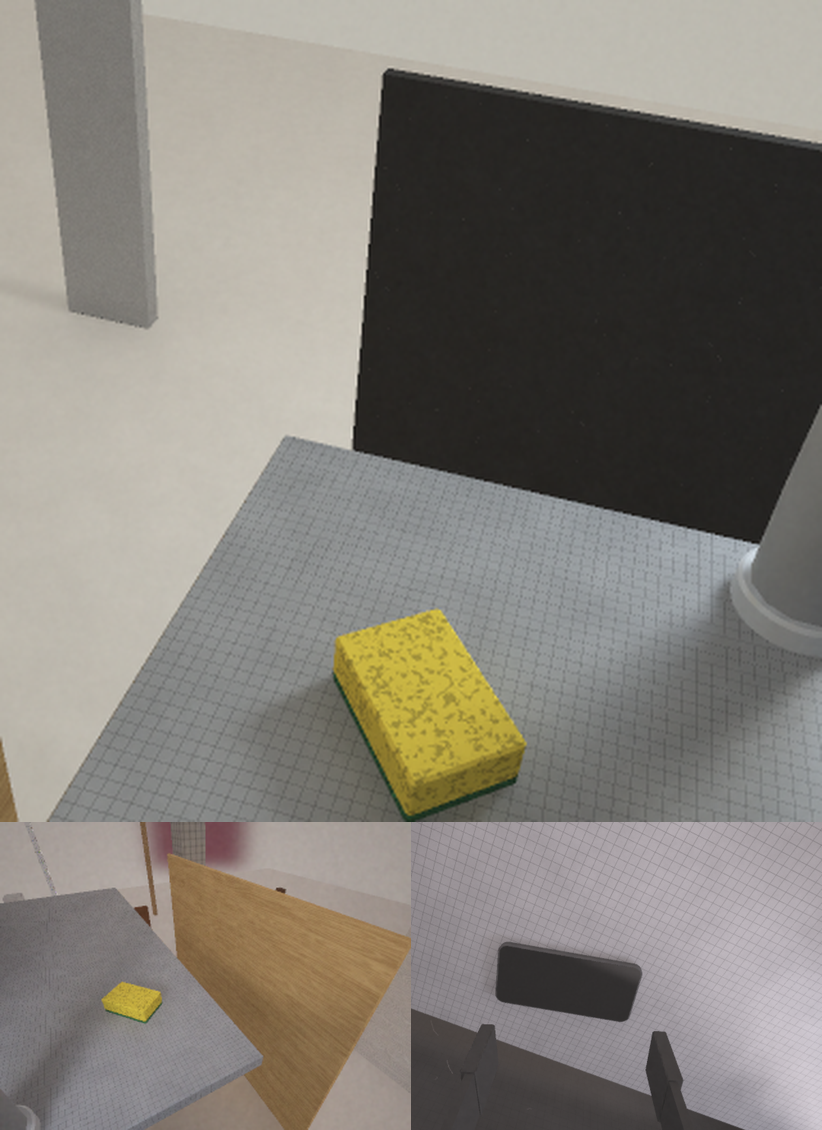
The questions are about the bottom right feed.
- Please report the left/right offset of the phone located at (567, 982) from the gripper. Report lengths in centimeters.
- Left 1.2cm
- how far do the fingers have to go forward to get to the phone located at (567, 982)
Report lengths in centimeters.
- Approx. 16.9cm
